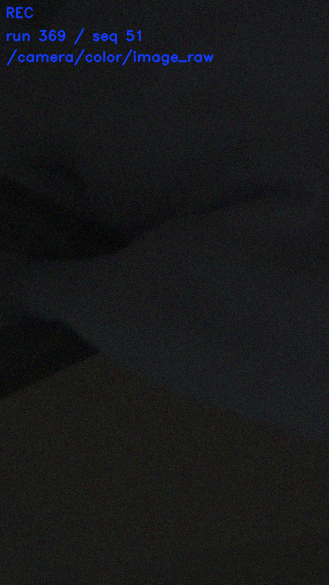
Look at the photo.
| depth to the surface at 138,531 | 10.0 inches. |
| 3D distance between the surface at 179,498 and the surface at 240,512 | 1.7 inches. |
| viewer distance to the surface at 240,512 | 10.1 inches. |
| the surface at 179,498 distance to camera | 9.8 inches. |
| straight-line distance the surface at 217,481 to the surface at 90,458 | 3.2 inches. |
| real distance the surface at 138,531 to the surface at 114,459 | 2.3 inches. |
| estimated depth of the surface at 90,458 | 9.2 inches. |
